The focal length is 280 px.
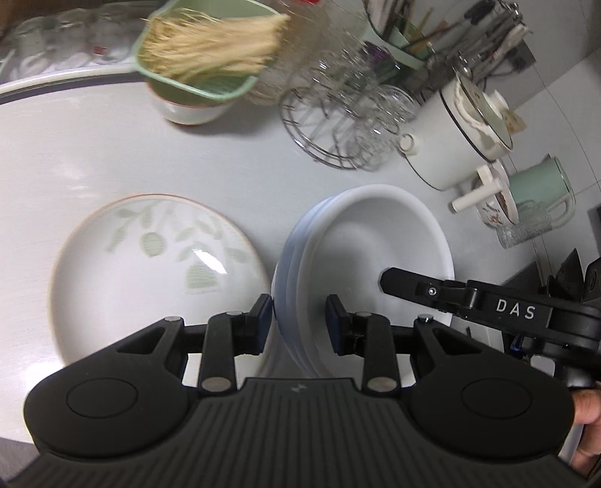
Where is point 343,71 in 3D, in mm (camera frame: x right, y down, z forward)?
(62, -233, 350)

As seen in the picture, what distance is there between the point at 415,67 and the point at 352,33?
0.17 meters

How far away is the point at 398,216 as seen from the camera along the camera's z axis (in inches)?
6.63

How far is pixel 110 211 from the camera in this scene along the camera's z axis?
19.3cm

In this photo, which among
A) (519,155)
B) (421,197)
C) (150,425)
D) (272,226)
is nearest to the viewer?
(150,425)

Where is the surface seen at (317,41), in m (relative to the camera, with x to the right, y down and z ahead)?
(0.024, -0.264, 0.317)

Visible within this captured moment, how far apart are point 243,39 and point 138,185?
0.18 metres

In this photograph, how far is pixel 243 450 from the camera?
4.0cm

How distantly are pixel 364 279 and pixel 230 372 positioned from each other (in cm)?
14.5

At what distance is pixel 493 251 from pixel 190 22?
0.73 metres

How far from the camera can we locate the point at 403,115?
31.5 cm

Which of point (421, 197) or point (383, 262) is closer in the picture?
point (383, 262)

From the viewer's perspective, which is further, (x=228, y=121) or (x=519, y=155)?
(x=519, y=155)

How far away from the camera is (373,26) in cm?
36.0

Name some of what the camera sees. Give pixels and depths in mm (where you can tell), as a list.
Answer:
- white pot (462, 139): 388 mm
- green mug (541, 188)

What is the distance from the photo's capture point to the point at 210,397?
0.06m

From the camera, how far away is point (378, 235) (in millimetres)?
186

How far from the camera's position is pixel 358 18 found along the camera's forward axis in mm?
347
